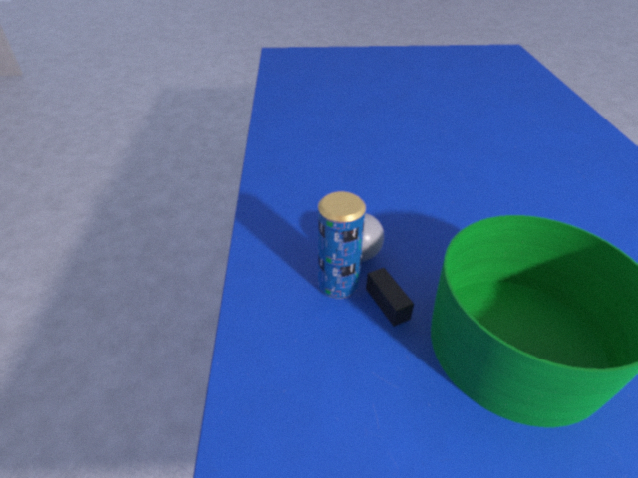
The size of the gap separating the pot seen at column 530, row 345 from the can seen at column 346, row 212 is 3.7 inches.
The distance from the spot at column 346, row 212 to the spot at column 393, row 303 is 4.9 inches.
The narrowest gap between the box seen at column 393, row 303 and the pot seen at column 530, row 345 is 0.9 inches.
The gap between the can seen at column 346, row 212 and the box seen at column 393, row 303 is 0.4 inches.
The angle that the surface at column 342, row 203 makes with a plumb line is 90 deg.
